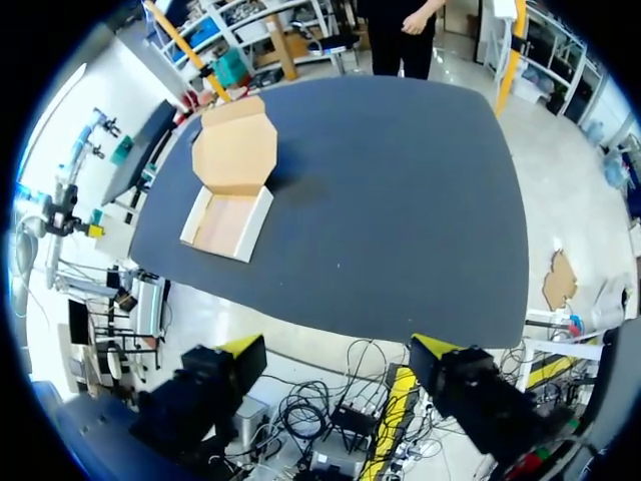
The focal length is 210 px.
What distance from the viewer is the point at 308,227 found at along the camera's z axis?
36.4 centimetres

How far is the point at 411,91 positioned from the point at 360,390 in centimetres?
117.4

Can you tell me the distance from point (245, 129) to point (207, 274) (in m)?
0.306

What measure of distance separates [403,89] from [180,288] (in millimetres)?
1870

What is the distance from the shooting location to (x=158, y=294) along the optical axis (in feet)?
4.124

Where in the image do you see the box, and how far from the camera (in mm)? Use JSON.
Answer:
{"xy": [225, 223], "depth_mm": 411}

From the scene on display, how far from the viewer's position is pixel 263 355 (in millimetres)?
104

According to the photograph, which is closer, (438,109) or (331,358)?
(438,109)

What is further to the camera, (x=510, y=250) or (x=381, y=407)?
(x=381, y=407)

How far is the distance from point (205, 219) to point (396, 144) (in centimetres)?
46.1

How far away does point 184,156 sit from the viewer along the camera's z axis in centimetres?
56.7

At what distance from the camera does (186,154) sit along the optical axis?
56.6cm

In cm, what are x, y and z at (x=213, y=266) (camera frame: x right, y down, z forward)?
(-25.8, 1.9, 39.4)

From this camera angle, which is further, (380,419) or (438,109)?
(380,419)

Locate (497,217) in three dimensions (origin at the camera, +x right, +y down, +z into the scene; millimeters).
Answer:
(295, -72, 294)

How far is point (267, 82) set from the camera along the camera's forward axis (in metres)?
1.796

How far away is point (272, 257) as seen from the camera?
0.365m

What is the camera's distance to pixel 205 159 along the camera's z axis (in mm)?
371
